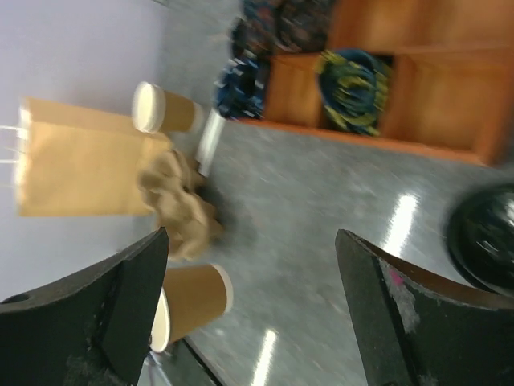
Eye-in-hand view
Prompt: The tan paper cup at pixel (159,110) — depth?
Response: 0.555 m

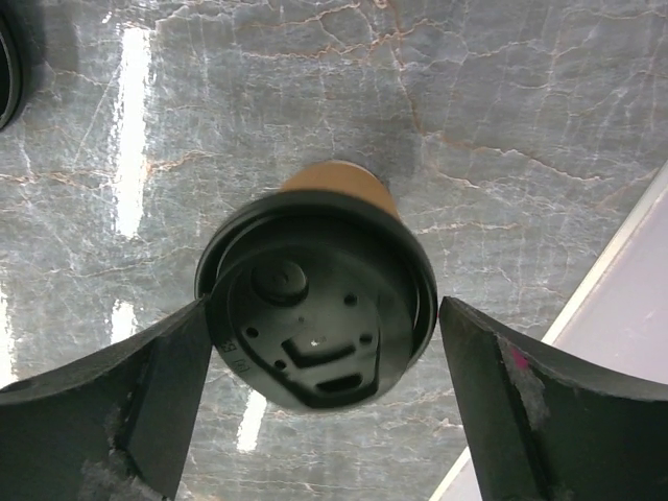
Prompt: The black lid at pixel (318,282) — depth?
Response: 0.130 m

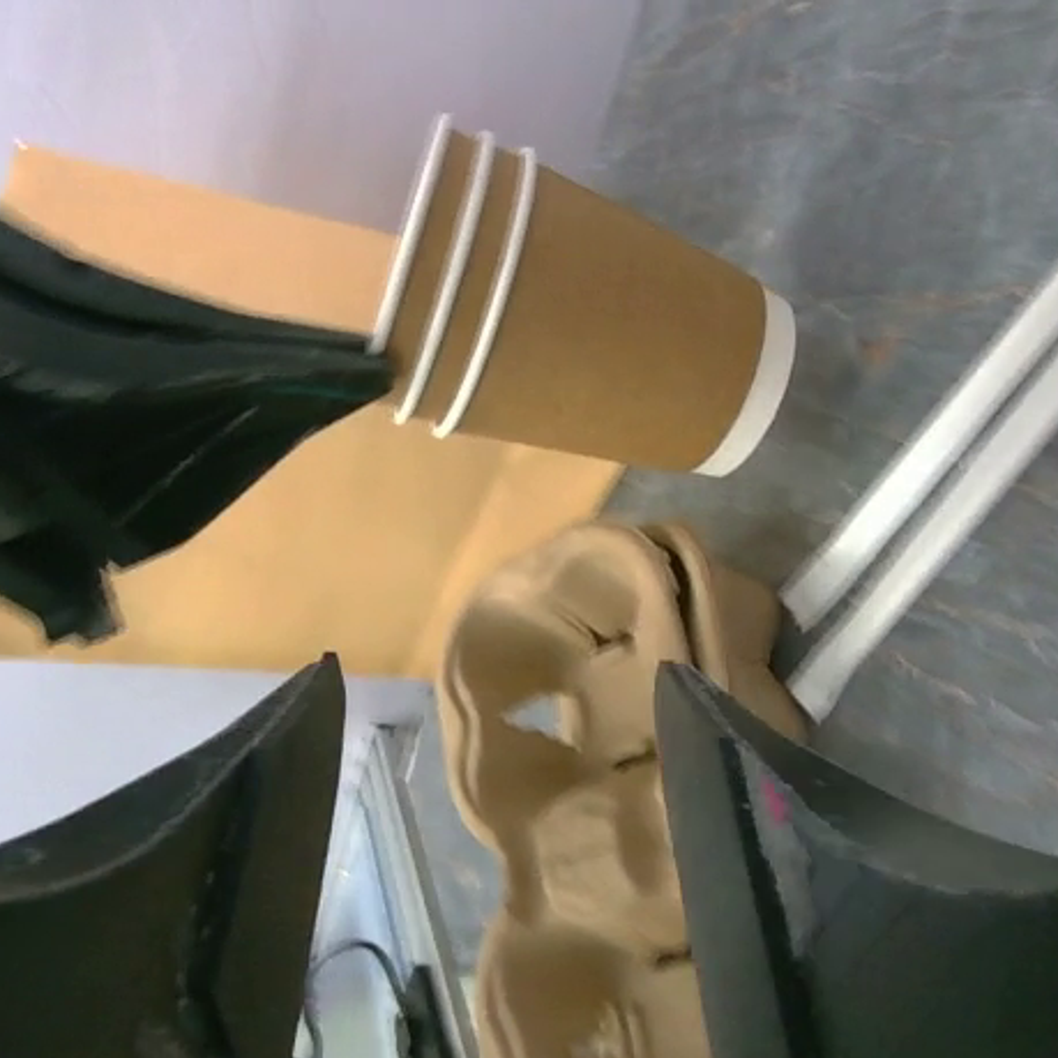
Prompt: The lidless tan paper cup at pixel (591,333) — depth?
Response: 0.246 m

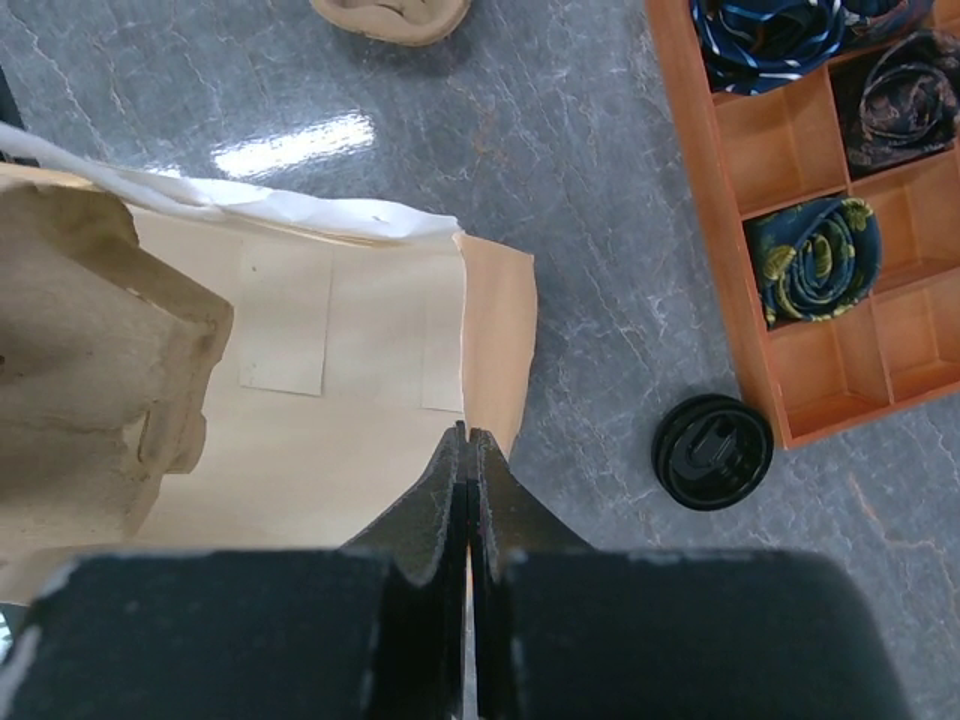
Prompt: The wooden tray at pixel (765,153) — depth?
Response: 0.443 m

